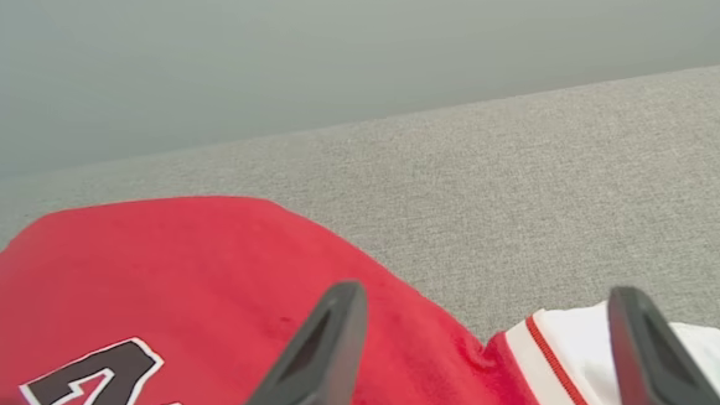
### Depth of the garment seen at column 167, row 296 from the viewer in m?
around 0.284 metres

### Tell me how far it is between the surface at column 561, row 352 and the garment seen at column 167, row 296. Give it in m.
around 0.174 metres

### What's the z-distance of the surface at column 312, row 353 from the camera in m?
around 0.092 metres

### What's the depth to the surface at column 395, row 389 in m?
around 0.224 metres

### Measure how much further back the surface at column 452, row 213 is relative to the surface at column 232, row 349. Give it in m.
around 0.073 metres

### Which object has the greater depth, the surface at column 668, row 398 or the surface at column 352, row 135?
the surface at column 352, row 135

